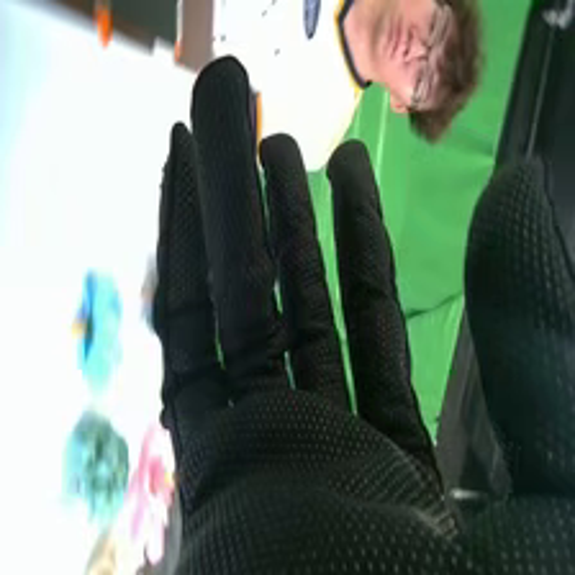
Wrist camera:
**Question:** Between pixel x=173, y=32 and pixel x=383, y=114, which is at greater depth?
**Answer:** pixel x=383, y=114

**Question:** How far do you reckon pixel x=91, y=381 is from pixel x=91, y=116? Use cm. Number only.
**Answer:** 9.5

**Question:** In the actual world, pixel x=44, y=26 is how far from pixel x=173, y=32? Use cm. Number only.
**Answer:** 14.8

**Question:** So how far away from us is pixel x=91, y=381 in this picture? Use cm. Number only.
**Answer:** 18.5

**Question:** Which one is more in the foreground, pixel x=85, y=319 or pixel x=44, y=26?
**Answer:** pixel x=44, y=26

**Question:** Tell me the distance from the viewpoint to pixel x=73, y=522. Use cm. Number only.
**Answer:** 20.0

**Question:** How far is pixel x=91, y=116 from me, looking through this camera? Use cm. Number only.
**Answer:** 18.1

**Question:** Using depth, how far is pixel x=85, y=319 from pixel x=383, y=114? Use cm. Number only.
**Answer:** 114.8

